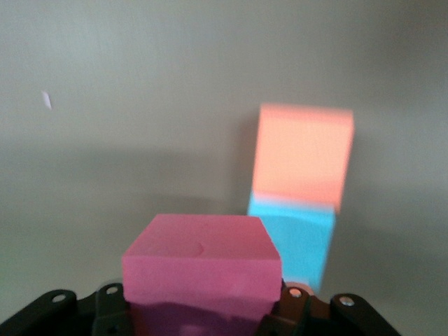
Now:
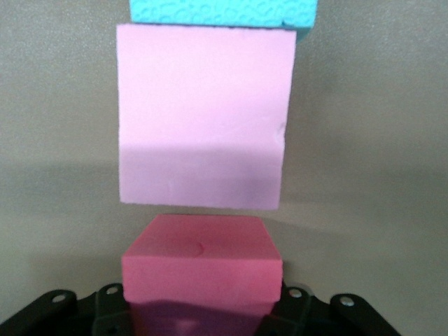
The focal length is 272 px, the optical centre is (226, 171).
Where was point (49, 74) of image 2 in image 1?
hidden
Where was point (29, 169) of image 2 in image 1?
hidden
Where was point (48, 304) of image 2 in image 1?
on the gripper
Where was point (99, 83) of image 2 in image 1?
hidden
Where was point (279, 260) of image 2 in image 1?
moved
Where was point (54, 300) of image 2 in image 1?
on the gripper
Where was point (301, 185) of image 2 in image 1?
hidden
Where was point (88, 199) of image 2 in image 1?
hidden
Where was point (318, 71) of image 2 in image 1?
hidden
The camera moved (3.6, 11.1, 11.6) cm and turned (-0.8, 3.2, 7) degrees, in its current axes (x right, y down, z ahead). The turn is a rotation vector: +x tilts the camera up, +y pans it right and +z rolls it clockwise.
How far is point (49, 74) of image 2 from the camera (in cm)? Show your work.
Same point in image 1: hidden, so can't triangulate
Estimated depth: about 14.7 cm
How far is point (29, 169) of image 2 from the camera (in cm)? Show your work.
Same point in image 1: hidden, so can't triangulate
Estimated depth: about 16.0 cm
